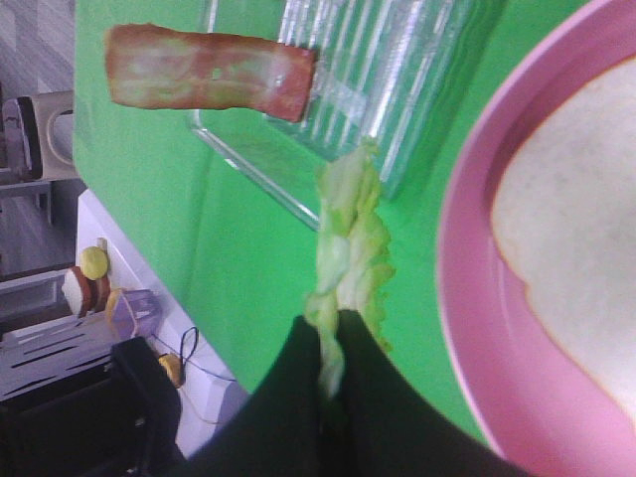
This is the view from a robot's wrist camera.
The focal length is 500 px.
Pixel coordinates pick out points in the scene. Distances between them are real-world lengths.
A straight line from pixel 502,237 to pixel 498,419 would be 2.9 inches long.
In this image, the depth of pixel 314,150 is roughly 11.7 inches.
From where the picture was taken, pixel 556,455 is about 7.7 inches away.
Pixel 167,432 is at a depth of 17.8 inches.
